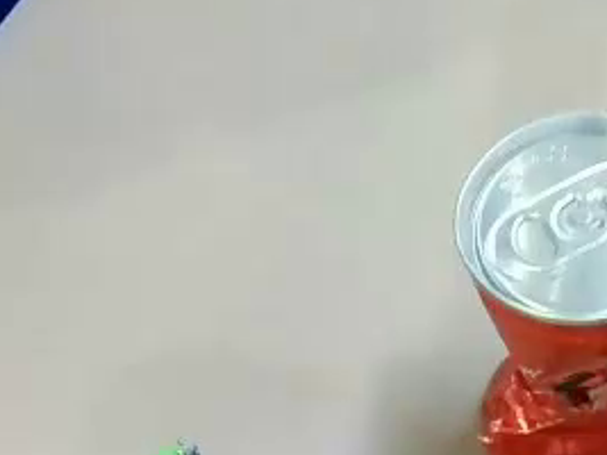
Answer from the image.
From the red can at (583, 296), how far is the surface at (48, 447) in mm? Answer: 178mm
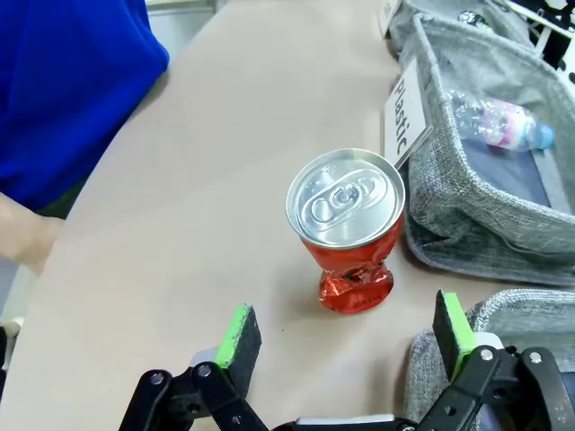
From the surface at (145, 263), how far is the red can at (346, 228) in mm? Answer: 185mm
